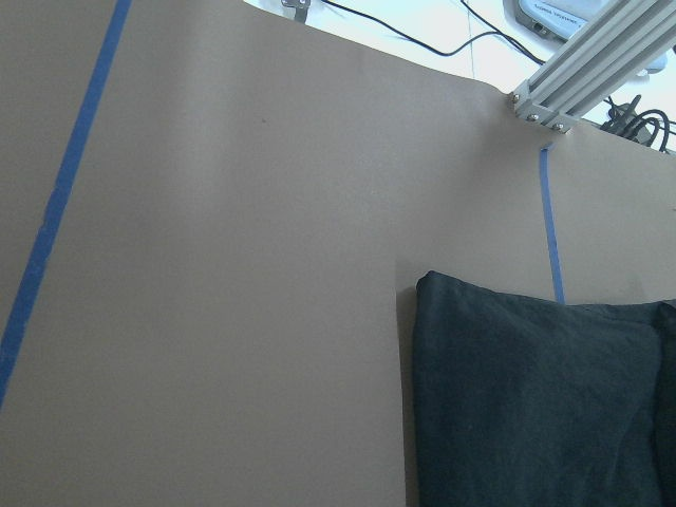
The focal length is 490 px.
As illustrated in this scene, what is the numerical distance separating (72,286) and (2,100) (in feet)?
0.45

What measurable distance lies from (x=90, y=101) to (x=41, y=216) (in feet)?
0.30

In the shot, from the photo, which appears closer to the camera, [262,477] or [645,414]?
[262,477]

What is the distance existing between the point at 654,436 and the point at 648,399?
3.0cm

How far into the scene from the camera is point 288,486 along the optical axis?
0.977ft

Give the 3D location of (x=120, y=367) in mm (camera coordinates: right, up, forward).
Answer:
(-128, -65, 288)

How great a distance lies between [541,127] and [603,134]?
9.4 centimetres

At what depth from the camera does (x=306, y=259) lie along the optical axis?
0.36 metres

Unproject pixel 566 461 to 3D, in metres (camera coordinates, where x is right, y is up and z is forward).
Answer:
(0.173, -0.155, 0.372)

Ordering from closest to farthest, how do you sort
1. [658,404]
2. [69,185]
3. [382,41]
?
[69,185], [658,404], [382,41]

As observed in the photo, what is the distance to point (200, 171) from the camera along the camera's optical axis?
13.88 inches

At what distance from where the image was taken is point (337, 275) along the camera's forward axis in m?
0.36

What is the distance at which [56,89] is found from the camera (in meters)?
0.34

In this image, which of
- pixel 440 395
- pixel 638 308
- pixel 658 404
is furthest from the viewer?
pixel 638 308

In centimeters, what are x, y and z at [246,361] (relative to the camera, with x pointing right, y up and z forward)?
(-5.9, -6.8, 31.6)

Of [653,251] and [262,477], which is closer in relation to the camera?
[262,477]

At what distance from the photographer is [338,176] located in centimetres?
39.5

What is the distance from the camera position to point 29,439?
259 mm

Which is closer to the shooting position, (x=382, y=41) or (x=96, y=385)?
(x=96, y=385)

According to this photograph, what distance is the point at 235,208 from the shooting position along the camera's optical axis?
35.2 centimetres

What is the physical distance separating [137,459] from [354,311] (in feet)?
0.55

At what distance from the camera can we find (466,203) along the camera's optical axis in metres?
0.43

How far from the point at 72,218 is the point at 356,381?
0.699 feet
